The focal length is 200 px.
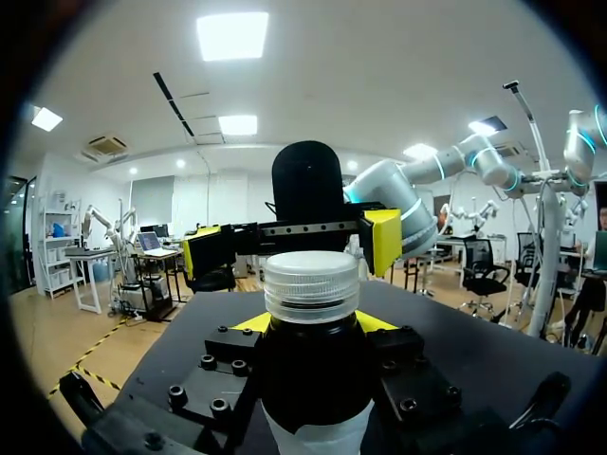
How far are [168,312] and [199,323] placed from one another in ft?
7.187

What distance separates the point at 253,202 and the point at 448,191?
5.285 metres

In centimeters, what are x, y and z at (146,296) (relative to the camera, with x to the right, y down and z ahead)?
(-187.3, 70.6, 165.1)

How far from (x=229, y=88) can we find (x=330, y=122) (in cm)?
149.9

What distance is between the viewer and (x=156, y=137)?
2.192 meters

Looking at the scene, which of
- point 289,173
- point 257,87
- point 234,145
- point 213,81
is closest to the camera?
point 289,173

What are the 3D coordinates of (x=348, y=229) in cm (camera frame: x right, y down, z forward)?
(3.3, -0.4, 17.4)

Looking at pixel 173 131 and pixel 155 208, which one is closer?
pixel 173 131

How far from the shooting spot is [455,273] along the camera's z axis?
384.1 centimetres

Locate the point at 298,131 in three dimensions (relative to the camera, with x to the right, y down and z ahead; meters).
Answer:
(-0.184, -1.582, 2.791)

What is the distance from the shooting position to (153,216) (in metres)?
3.670

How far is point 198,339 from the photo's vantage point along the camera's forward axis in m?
0.308

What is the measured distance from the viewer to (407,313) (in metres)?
0.444

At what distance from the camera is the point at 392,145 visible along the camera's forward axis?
10.562 ft

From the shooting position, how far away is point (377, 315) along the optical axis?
45.1 cm

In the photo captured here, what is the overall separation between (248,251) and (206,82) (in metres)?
2.207

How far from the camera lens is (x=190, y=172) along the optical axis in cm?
380.9

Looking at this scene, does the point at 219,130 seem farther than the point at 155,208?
No

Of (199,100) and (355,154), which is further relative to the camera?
(355,154)

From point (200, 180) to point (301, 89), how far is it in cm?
328.5

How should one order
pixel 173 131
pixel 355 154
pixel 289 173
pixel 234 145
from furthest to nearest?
pixel 355 154, pixel 234 145, pixel 173 131, pixel 289 173

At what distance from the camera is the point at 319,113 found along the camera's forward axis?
7.546 ft

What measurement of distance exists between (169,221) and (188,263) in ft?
16.088
